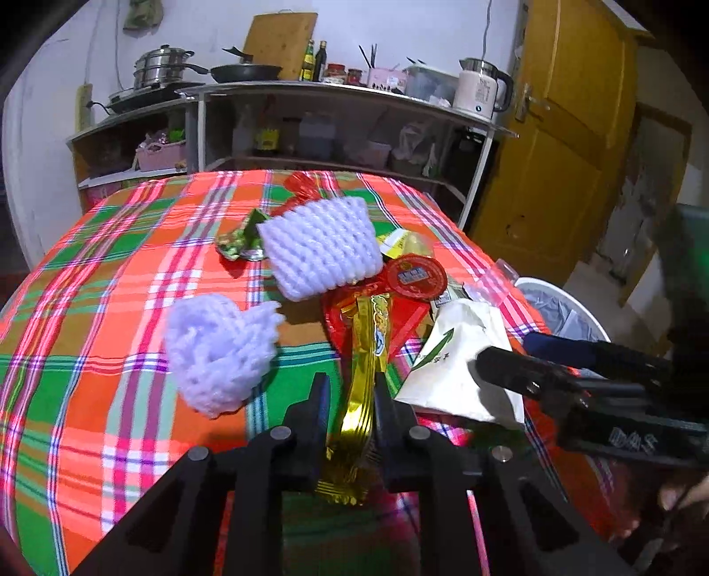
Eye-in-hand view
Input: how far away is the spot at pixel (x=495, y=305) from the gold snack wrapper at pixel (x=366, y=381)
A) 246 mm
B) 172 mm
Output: B
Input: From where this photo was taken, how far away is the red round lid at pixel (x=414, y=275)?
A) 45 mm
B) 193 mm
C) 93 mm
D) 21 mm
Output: B
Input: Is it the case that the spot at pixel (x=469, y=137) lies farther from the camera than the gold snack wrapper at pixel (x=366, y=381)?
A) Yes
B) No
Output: A
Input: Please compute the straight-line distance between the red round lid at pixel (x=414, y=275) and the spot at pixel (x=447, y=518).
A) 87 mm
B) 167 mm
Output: B
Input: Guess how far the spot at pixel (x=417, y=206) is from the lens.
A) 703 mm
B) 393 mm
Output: B
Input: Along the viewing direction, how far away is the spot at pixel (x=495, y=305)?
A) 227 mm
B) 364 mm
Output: A
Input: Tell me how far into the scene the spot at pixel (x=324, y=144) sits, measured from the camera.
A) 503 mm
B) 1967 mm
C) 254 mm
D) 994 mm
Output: D
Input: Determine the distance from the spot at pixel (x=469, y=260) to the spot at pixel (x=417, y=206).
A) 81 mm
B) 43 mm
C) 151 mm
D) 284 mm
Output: C
